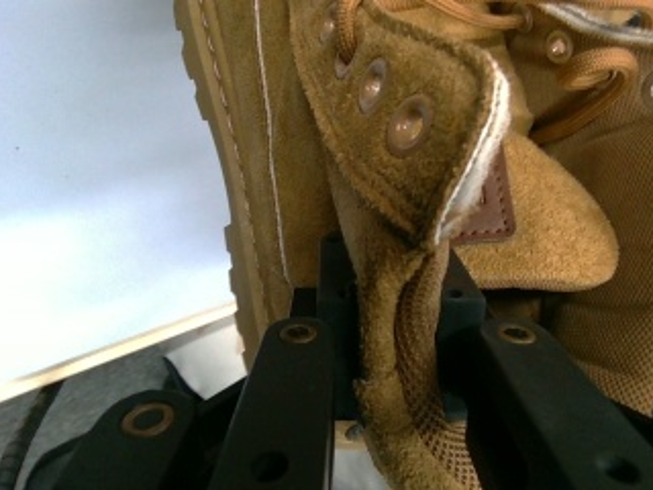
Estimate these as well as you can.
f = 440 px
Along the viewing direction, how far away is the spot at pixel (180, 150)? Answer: approx. 31.9 centimetres
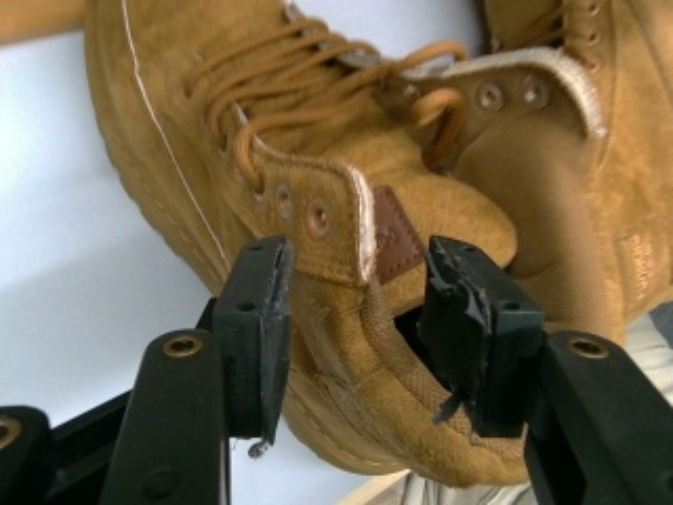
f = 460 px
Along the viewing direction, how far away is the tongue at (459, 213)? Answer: approx. 14.5 centimetres
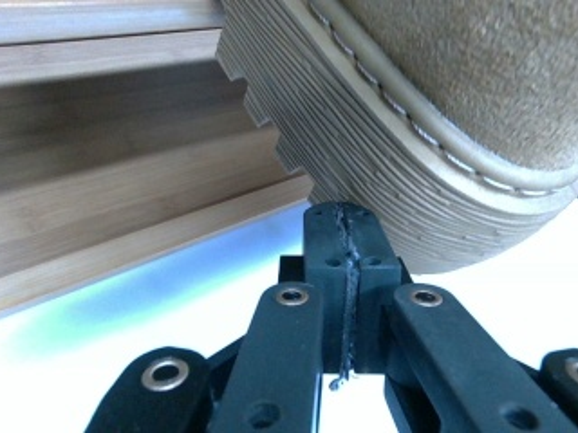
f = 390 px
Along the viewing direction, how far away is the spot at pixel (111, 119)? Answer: approx. 31.3 centimetres
